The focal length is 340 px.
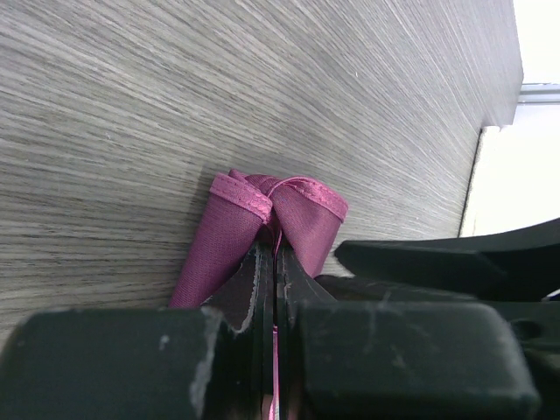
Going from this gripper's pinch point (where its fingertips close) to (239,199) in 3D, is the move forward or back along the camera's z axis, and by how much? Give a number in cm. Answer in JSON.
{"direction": "back", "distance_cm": 2.9}

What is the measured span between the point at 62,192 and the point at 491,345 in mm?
103

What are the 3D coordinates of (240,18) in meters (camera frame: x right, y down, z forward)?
(-0.015, -0.073, 0.129)

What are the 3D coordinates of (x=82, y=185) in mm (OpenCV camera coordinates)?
(-57, -8, 98)

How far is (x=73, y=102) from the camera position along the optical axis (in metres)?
0.092

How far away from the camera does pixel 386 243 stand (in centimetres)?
16.4

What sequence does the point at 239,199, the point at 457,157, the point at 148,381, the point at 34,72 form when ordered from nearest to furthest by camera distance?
the point at 148,381, the point at 34,72, the point at 239,199, the point at 457,157

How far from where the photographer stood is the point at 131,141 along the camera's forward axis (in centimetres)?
10.6

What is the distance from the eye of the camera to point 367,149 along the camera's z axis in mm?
224

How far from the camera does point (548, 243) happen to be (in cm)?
13.0

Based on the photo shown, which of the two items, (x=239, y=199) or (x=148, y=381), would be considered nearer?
(x=148, y=381)

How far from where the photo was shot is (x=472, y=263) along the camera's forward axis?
0.476 feet

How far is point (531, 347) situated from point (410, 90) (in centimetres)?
21.1

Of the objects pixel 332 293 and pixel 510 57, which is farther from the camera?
pixel 510 57

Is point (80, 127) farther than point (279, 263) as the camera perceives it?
No

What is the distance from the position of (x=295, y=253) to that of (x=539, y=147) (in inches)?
28.36

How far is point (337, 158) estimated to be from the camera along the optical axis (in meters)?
0.198

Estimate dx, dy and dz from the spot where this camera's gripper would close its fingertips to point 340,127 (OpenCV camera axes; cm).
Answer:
(3.7, -6.6, 4.6)

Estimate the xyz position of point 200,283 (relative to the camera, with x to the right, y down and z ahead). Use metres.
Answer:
(-0.029, 0.026, 0.123)

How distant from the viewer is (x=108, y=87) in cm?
9.9

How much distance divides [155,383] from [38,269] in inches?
3.32

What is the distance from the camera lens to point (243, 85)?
137 millimetres

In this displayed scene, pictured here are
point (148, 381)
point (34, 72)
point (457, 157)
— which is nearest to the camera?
point (148, 381)

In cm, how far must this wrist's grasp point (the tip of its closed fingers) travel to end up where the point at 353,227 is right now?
9.5

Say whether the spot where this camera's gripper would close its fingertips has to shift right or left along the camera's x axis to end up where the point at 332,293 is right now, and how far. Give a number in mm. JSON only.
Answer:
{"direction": "right", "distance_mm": 24}

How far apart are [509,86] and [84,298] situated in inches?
26.16

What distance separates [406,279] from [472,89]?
32.5 cm
